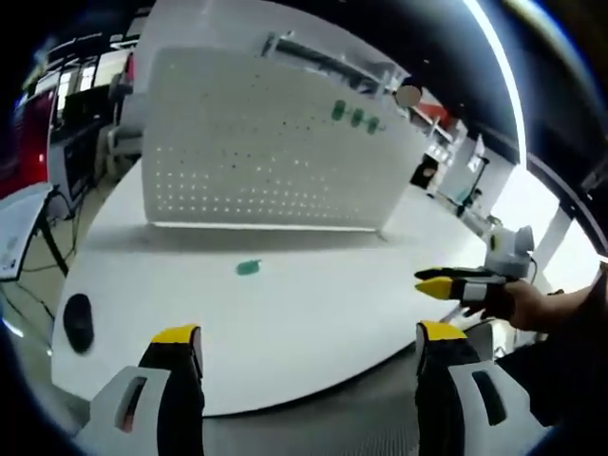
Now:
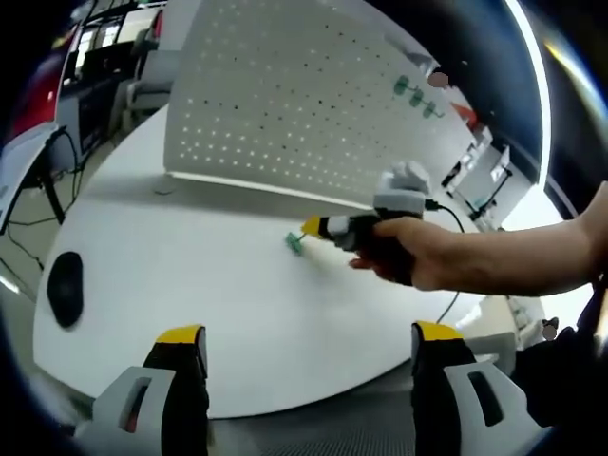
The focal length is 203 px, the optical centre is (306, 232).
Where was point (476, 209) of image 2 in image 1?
[459, 203]
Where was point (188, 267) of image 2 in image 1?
[175, 300]
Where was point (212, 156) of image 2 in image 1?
[184, 205]
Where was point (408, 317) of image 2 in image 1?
[381, 322]
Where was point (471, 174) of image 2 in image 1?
[452, 169]
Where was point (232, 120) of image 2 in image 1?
[195, 173]
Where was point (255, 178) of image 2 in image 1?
[224, 218]
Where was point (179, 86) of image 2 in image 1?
[148, 150]
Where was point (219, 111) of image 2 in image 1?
[183, 167]
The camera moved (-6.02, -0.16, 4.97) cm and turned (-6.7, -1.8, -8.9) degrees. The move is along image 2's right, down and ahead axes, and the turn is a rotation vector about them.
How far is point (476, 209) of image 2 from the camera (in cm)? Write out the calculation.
Same point in image 1: (459, 203)
Lens distortion: too large to triangulate
Depth by eye ≈ 170.4 cm
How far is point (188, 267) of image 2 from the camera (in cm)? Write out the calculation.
Same point in image 1: (175, 300)
Lens distortion: too large to triangulate
Depth by eye ≈ 23.1 cm
